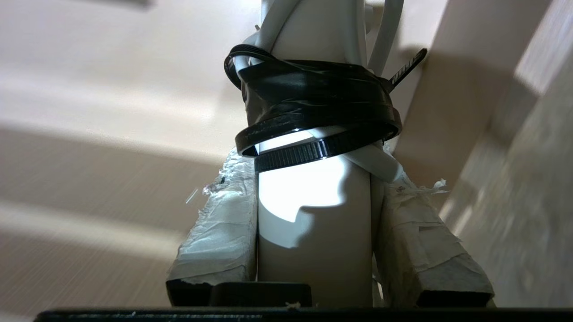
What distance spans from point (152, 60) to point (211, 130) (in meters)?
0.08

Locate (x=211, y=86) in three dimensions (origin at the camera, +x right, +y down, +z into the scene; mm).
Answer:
(-72, -71, 271)

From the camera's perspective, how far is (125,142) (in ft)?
1.04

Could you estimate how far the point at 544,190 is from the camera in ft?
0.80

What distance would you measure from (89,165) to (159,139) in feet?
0.25

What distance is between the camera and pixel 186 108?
0.29m

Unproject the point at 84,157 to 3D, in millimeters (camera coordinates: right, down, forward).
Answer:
(-216, -6, 304)

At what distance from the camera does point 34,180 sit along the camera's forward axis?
28.4cm

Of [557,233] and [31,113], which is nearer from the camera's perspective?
[557,233]

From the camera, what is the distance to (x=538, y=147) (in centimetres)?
25.7

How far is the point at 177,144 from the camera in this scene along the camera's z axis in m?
0.31

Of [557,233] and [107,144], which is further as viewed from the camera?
[107,144]

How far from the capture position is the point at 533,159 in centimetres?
26.0

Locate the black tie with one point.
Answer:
[313,112]

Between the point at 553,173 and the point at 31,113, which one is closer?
the point at 553,173

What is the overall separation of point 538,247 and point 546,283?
2.8 centimetres

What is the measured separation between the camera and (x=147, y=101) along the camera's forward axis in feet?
0.95

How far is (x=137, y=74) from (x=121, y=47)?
0.088 ft
